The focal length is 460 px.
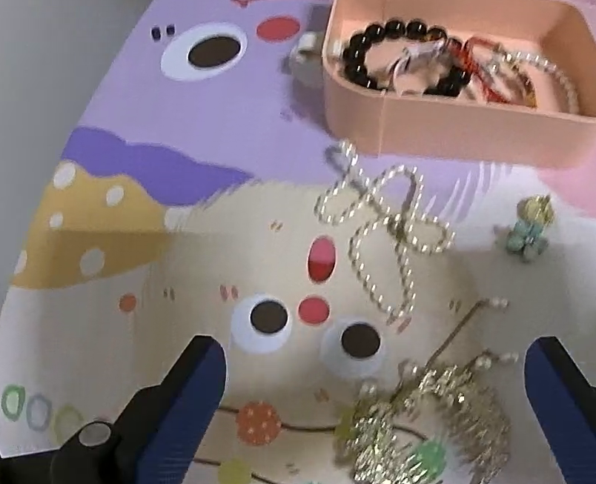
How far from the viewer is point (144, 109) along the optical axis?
0.293 meters

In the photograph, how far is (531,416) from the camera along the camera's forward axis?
0.180 metres

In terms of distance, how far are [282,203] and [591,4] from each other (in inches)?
13.97

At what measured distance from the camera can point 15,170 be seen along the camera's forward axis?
769mm

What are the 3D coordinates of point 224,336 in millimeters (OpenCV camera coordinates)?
(-36, 45, 215)

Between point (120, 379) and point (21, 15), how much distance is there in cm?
81.5

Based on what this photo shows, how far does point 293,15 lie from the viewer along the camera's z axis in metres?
0.327

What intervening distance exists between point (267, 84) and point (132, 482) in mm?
266

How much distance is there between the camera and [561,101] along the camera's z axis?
0.861ft

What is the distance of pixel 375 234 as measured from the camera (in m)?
0.232

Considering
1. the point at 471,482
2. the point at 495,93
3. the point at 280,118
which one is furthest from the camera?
the point at 280,118

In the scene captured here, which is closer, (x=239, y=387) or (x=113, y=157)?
(x=239, y=387)

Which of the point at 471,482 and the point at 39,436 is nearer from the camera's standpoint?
the point at 471,482

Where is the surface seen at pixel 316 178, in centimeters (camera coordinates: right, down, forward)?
(1.0, -3.5, 25.2)

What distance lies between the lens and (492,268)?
0.712 ft

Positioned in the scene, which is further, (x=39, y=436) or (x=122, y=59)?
(x=122, y=59)

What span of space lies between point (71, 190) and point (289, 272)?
0.155m

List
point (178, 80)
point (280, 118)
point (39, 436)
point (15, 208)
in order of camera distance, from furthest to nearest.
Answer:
point (15, 208) → point (178, 80) → point (280, 118) → point (39, 436)

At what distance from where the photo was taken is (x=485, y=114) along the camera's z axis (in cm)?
21.3

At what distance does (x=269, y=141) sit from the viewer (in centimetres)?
26.8

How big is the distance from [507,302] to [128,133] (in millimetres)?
252

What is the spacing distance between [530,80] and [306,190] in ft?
0.542

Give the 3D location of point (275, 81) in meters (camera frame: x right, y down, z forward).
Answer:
(-0.017, -0.106, 0.291)
